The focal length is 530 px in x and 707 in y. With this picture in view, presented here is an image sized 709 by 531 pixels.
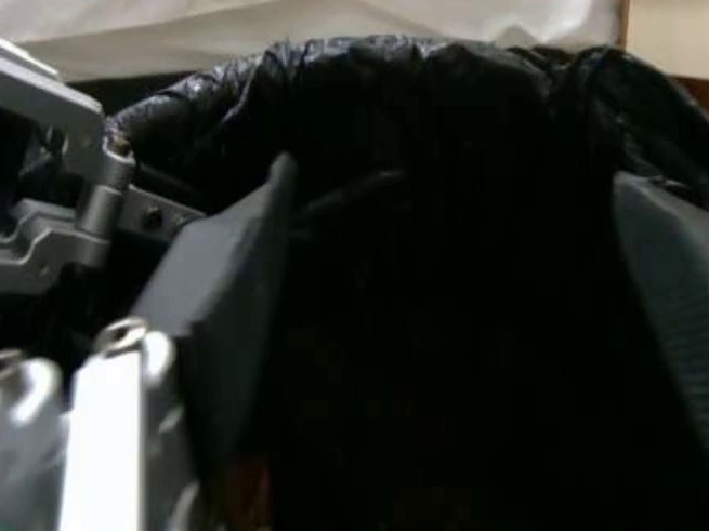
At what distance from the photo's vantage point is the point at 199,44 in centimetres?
67.4

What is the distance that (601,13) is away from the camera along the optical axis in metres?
0.954

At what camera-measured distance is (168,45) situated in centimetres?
65.9

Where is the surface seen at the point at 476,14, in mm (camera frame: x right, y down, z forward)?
(201, -310, 841)

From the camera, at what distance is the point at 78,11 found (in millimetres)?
602

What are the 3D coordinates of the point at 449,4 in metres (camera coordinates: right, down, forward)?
(0.151, -0.309, 0.812)

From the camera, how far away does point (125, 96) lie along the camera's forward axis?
68.7 cm

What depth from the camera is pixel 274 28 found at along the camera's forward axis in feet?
2.321

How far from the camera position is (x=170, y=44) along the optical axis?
2.165 feet

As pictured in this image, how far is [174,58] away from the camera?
67.1cm

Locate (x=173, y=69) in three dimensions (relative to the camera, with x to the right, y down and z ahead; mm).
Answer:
(-222, -182, 677)

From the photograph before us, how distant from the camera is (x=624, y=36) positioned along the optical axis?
3.261ft
